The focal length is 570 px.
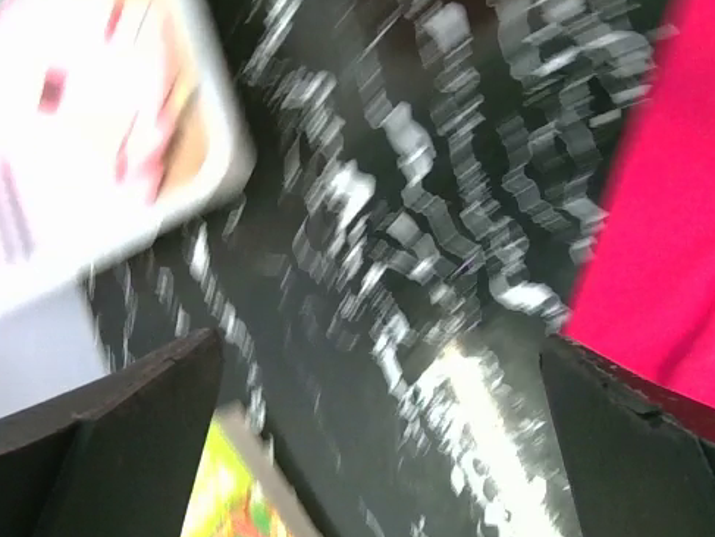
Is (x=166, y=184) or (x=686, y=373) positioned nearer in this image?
(x=686, y=373)

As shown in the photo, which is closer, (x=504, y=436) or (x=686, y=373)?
(x=686, y=373)

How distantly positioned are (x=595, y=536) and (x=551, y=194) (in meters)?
0.28

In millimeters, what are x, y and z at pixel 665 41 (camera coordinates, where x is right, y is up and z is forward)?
(189, 139, 339)

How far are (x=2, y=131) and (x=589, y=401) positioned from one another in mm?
485

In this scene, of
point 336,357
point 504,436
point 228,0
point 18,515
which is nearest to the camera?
point 18,515

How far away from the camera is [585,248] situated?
0.35m

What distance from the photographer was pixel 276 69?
0.42 metres

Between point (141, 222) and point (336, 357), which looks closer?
point (141, 222)

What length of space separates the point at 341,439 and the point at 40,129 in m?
0.31

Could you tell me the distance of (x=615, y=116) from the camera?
1.137 feet

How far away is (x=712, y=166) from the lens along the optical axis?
324 millimetres

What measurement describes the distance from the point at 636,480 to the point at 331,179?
0.34m

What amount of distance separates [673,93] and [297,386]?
1.014ft

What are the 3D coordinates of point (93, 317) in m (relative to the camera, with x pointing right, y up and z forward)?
(-0.210, -0.039, 0.465)

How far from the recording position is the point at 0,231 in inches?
17.53

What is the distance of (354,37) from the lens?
15.93 inches

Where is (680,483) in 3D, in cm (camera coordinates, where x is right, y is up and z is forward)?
(4.6, -3.1, 7.8)

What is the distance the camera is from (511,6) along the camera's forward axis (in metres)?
0.37

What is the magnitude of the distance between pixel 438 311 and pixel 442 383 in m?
0.05

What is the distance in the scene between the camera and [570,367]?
4.91 inches

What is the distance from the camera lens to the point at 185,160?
0.38 m

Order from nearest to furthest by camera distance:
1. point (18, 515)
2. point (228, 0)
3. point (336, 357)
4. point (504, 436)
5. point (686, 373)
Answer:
point (18, 515)
point (686, 373)
point (504, 436)
point (336, 357)
point (228, 0)
